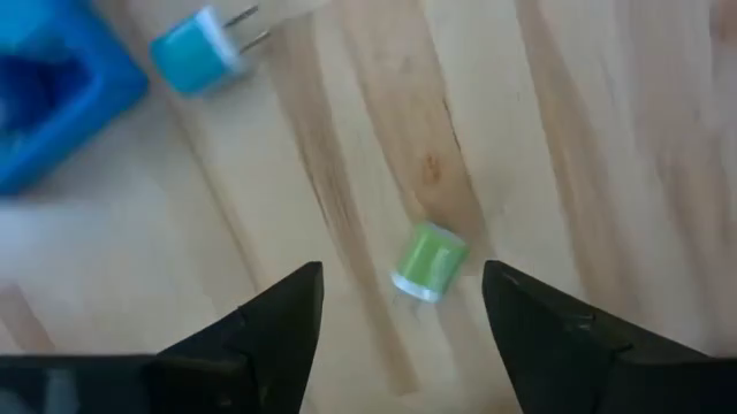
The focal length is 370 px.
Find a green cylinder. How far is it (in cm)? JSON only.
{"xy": [428, 261], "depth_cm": 20.1}
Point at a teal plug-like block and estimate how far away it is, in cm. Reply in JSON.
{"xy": [202, 52], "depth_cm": 17.2}
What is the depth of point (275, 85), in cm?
20.1
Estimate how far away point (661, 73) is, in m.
0.196
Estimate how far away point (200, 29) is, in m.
0.169
